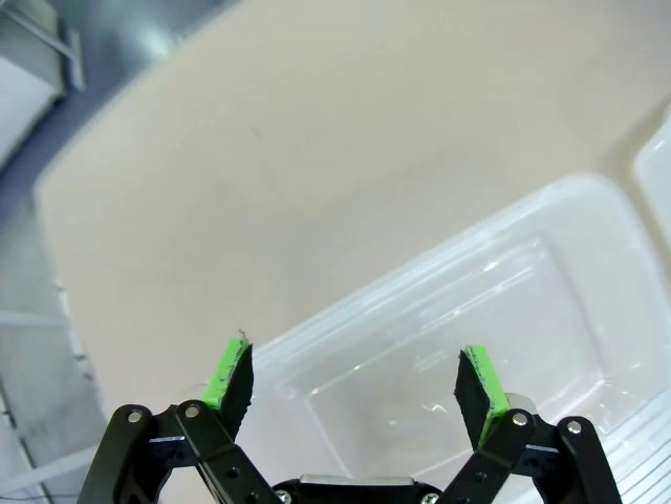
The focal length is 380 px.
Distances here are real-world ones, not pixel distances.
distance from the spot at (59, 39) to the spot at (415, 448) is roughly two thousand five hundred forty-nine millimetres
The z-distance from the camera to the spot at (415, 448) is three hundred five millimetres.
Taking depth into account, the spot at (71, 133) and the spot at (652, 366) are two thousand one hundred sixty-three millimetres apart.
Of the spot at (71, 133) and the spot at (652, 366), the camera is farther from the spot at (71, 133).
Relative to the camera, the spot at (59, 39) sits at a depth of one thousand five hundred thirty-three millimetres.
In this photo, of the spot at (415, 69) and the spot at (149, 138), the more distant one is the spot at (149, 138).
